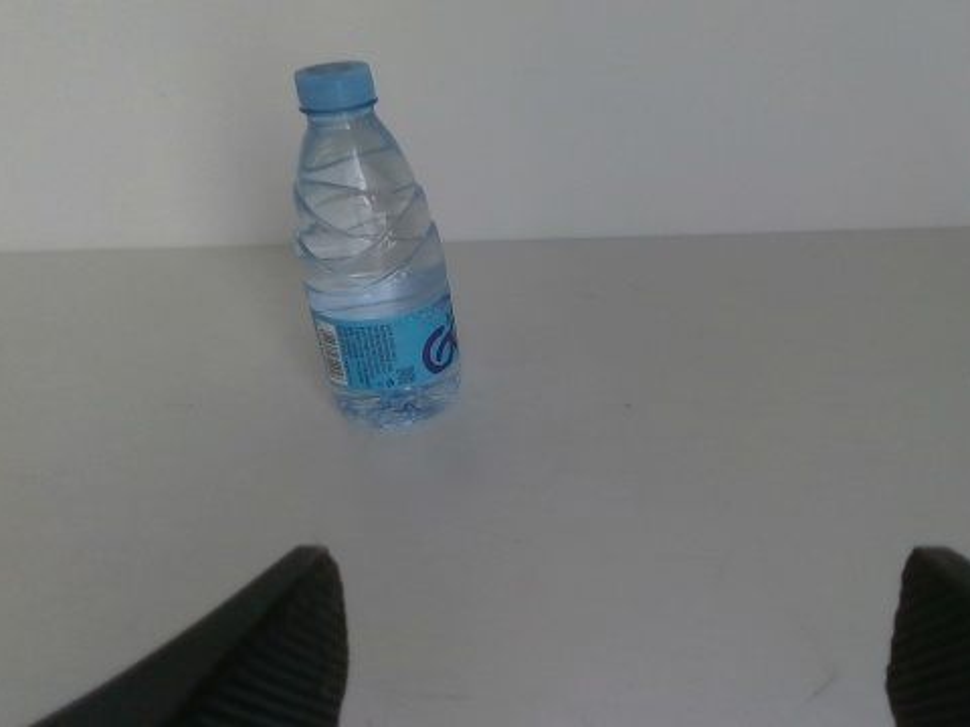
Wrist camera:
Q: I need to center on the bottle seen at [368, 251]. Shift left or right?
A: Left
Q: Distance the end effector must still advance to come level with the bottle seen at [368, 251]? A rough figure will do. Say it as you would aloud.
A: Twenty-eight centimetres
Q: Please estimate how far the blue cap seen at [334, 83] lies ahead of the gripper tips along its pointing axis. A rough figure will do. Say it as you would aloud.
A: Twenty-eight centimetres
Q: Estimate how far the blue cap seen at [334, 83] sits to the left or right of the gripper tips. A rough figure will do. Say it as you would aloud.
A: Left by ten centimetres
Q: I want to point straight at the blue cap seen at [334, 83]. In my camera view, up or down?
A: Up
